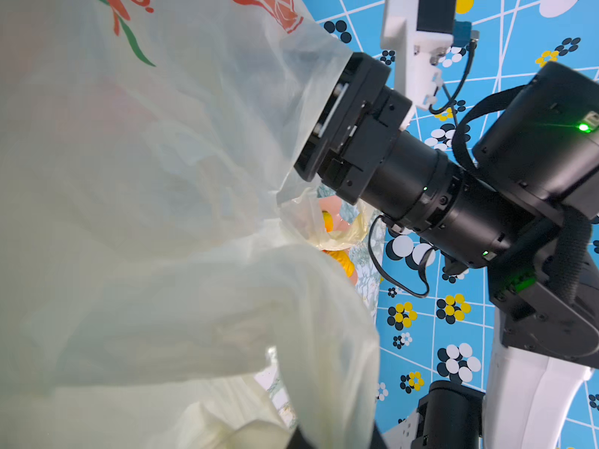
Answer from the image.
Query: Which is farther from the spot the photo was taken from, the point at (525, 28) or the point at (483, 312)? Answer in a sentence.
Result: The point at (483, 312) is the farther one.
Query: Give me the range from the camera to the point at (352, 194). [cm] Tell me briefly.
Result: Approximately 13.8 centimetres.
Query: Let me know whether the point at (502, 66) is farther from the camera than 85 centimetres. (yes/no)
Result: no
Query: what's the real distance the point at (598, 286) to the point at (492, 182)
[cm] Answer in a sentence.
Result: I get 8.7 centimetres.
